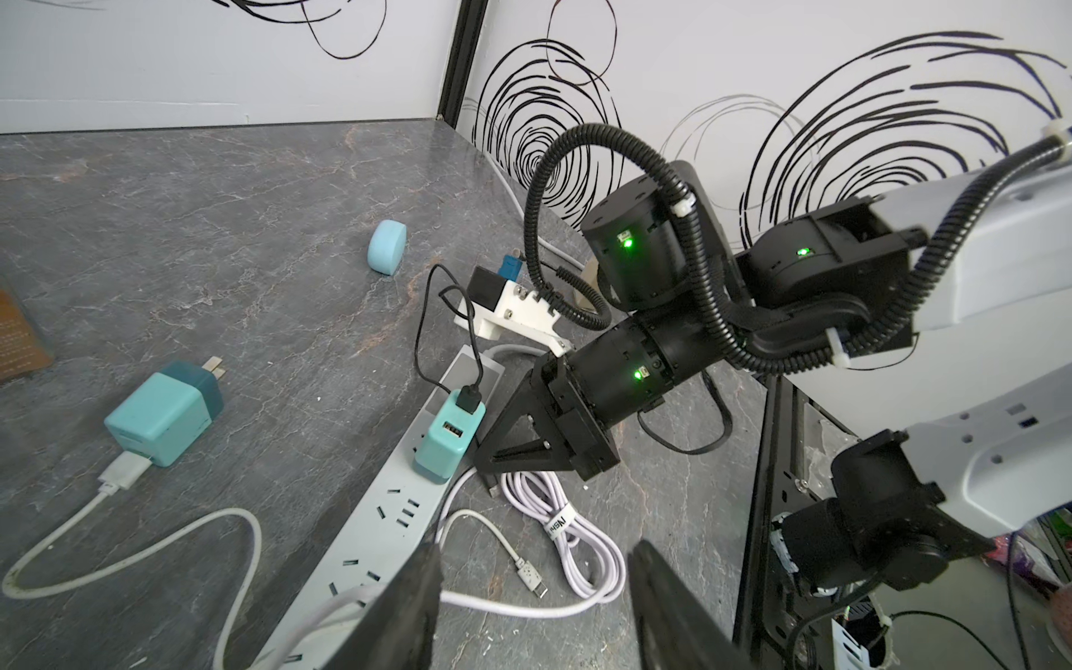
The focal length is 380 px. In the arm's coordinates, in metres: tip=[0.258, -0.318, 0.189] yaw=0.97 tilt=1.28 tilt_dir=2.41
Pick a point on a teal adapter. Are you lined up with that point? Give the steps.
Teal adapter: pixel (446, 440)
Going straight down, the gripper lands at: (404, 656)
Offset right in the picture ≈ -0.010 m, ignoring height (the point only appears right of the landing spot because of the viewpoint)
Offset up in the picture ≈ 0.087 m
Picture right, in the arm's axes = (cos(yaw), sin(yaw)) = (cos(0.97), sin(0.97)) = (0.565, 0.825)
Picture up, in the arm's axes = (-sin(yaw), cos(yaw)) = (-0.825, 0.565)
Move = offset right × picture right + offset up × picture up = -0.010 × (0.565, 0.825) + 0.087 × (-0.825, 0.565) = (-0.077, 0.041) m
New position = tip + move = (0.258, -0.318) + (-0.077, 0.041) = (0.181, -0.277) m
Length of the move = √((-0.077)² + 0.041²) = 0.087 m
Lined up (within 0.02 m)? 0.087 ≥ 0.02, so no
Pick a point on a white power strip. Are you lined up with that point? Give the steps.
White power strip: pixel (377, 511)
Going straight down, the gripper lands at: (404, 656)
Offset right in the picture ≈ -0.036 m
Offset up in the picture ≈ 0.060 m
Picture right, in the arm's axes = (cos(yaw), sin(yaw)) = (cos(0.97), sin(0.97)) = (0.565, 0.825)
Picture up, in the arm's axes = (-sin(yaw), cos(yaw)) = (-0.825, 0.565)
Move = offset right × picture right + offset up × picture up = -0.036 × (0.565, 0.825) + 0.060 × (-0.825, 0.565) = (-0.070, 0.004) m
New position = tip + move = (0.258, -0.318) + (-0.070, 0.004) = (0.188, -0.314) m
Length of the move = √((-0.070)² + 0.004²) = 0.070 m
Lined up (within 0.02 m)? 0.070 ≥ 0.02, so no
